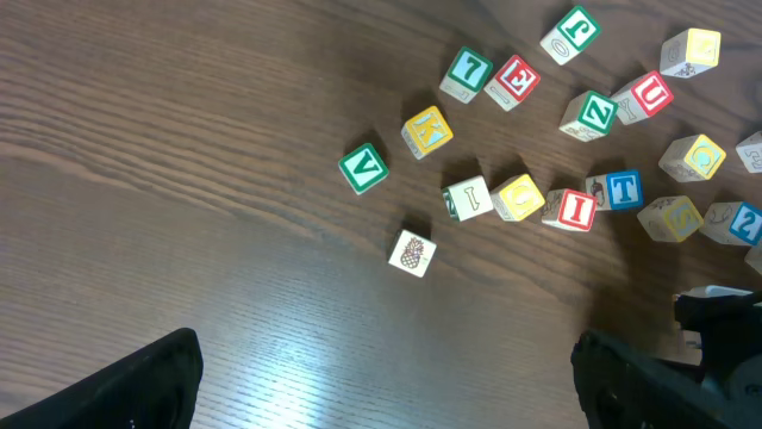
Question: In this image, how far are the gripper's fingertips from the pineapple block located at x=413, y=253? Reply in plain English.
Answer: The pineapple block located at x=413, y=253 is located 216 mm from the end effector's fingertips.

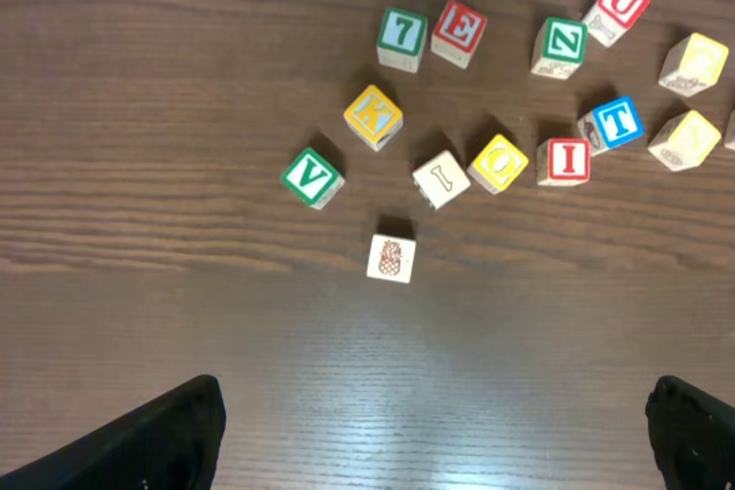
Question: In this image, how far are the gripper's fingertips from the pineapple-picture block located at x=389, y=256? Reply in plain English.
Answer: The pineapple-picture block located at x=389, y=256 is located 214 mm from the end effector's fingertips.

